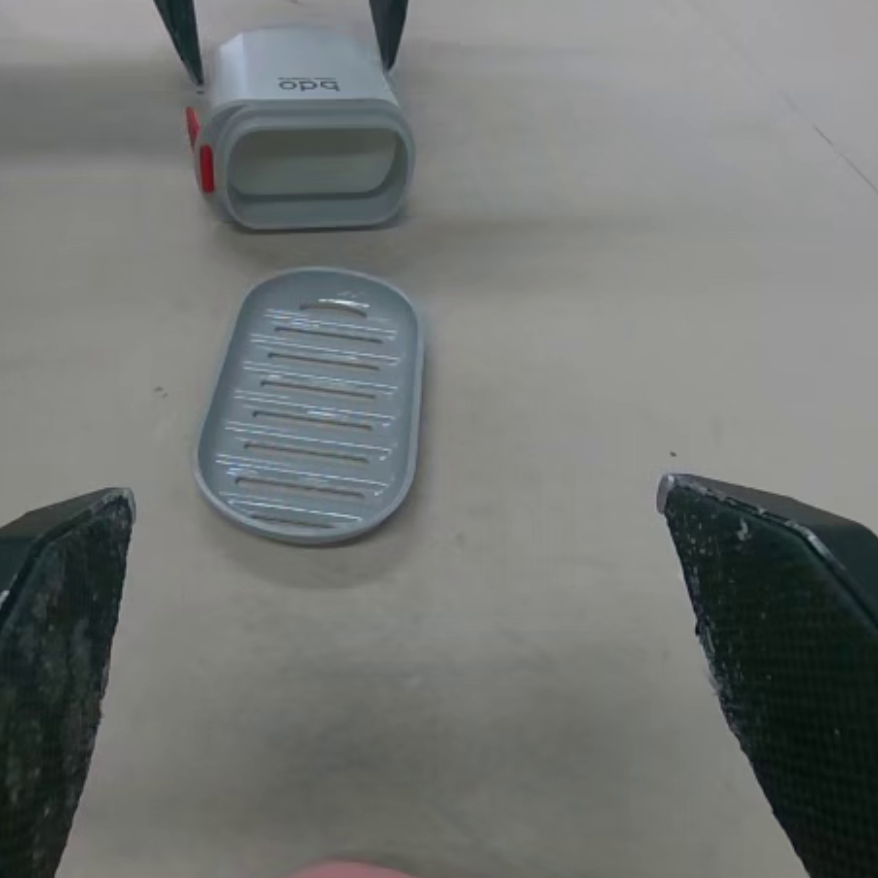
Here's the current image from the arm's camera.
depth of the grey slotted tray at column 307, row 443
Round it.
About 20 cm

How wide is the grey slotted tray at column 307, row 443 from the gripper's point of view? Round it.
About 6 cm

